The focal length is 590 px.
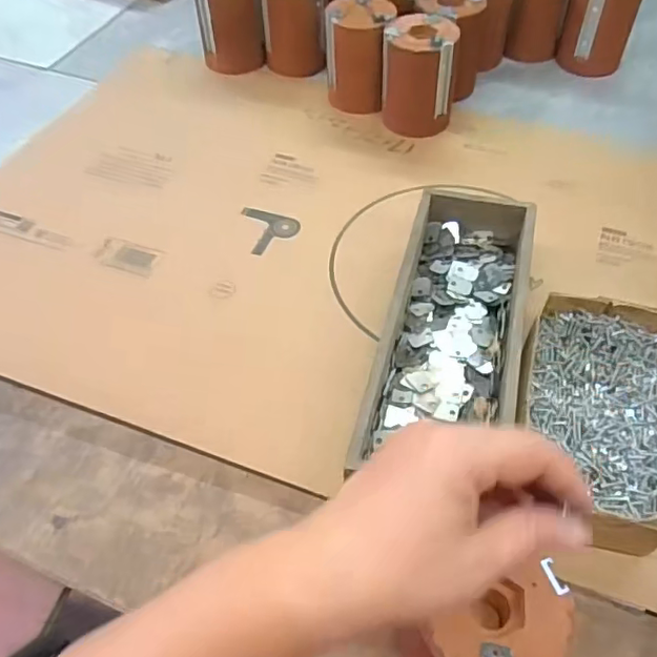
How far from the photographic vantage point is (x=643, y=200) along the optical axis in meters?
0.594

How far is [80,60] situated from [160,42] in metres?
0.105

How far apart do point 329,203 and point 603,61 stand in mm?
408

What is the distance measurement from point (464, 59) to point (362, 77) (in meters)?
0.113

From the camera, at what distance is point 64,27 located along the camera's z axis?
863mm

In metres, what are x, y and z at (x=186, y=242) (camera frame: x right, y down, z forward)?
(-0.135, -0.081, 0.580)

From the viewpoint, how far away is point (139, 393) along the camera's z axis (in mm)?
483

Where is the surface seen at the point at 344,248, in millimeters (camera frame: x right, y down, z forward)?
(16, -76, 575)

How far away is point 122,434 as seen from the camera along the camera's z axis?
1.532ft

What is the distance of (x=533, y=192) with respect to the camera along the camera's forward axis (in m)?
0.612

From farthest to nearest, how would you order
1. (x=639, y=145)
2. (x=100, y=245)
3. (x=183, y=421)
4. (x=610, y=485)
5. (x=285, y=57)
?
(x=285, y=57) → (x=639, y=145) → (x=100, y=245) → (x=183, y=421) → (x=610, y=485)

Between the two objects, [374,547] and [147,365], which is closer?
[374,547]

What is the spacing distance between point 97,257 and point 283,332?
0.196 m

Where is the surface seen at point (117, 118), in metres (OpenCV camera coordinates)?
(-0.246, -0.244, 0.722)

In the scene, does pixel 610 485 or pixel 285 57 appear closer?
pixel 610 485

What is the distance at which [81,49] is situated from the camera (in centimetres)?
83.0

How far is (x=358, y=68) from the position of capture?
2.198 feet

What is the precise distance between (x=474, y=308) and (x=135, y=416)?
28.5cm

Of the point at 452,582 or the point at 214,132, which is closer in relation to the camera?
the point at 452,582

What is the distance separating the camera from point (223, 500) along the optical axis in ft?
1.421

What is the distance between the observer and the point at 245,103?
0.731 meters

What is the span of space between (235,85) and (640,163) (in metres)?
0.482

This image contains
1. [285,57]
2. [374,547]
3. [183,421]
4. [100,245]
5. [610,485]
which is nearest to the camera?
[374,547]
